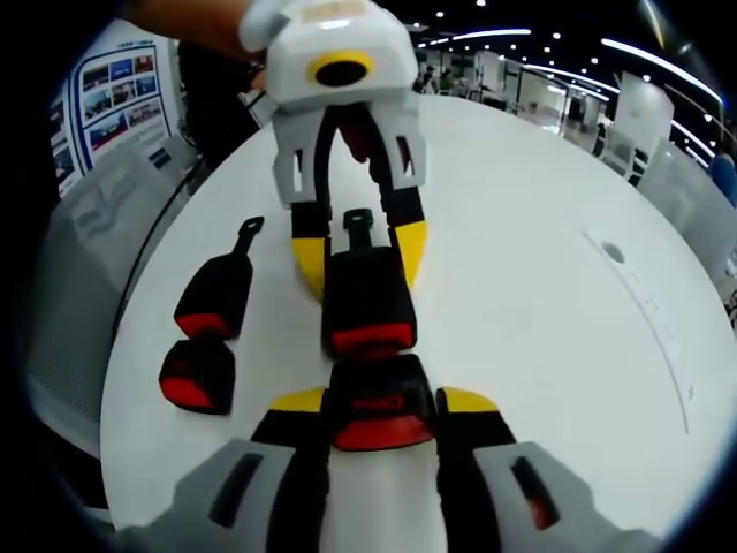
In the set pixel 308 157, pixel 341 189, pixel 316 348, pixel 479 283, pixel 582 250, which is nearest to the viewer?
pixel 308 157

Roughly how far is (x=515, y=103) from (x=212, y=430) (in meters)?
6.27

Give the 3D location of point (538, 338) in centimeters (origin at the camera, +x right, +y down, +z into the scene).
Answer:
(11.2, 3.9, 14.0)

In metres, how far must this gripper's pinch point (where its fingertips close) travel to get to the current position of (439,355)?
0.04

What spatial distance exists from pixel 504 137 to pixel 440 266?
552mm

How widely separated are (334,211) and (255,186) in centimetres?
17.6

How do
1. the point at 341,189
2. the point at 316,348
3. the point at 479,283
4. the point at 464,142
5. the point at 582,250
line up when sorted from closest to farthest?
the point at 316,348, the point at 479,283, the point at 582,250, the point at 341,189, the point at 464,142

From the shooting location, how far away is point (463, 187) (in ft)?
0.91

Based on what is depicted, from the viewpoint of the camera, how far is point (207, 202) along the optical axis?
0.31m

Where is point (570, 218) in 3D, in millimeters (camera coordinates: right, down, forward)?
(257, -85, 240)

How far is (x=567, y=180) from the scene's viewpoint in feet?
1.08

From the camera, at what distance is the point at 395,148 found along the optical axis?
0.420ft

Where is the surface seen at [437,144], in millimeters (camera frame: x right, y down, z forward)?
(115, -265, 405)

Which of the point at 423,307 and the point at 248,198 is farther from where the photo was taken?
the point at 248,198

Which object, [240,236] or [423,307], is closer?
[423,307]

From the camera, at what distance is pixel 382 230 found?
0.725ft

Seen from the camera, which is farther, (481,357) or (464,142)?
(464,142)

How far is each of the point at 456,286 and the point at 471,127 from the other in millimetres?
599

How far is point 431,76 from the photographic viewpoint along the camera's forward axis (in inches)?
154.82

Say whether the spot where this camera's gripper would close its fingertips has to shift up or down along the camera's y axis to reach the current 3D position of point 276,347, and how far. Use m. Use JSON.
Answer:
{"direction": "up", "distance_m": 0.019}

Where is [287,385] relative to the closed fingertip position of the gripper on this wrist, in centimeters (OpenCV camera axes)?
(-5.8, 0.0, 0.4)

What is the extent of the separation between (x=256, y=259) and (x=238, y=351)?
0.307 ft

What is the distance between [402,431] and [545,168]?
504 millimetres

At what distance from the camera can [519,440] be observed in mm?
98

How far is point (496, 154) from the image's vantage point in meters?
0.38

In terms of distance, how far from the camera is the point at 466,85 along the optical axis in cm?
378.4

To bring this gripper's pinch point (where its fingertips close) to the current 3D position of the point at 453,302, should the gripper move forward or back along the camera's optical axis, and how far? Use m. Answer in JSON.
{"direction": "forward", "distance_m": 0.040}
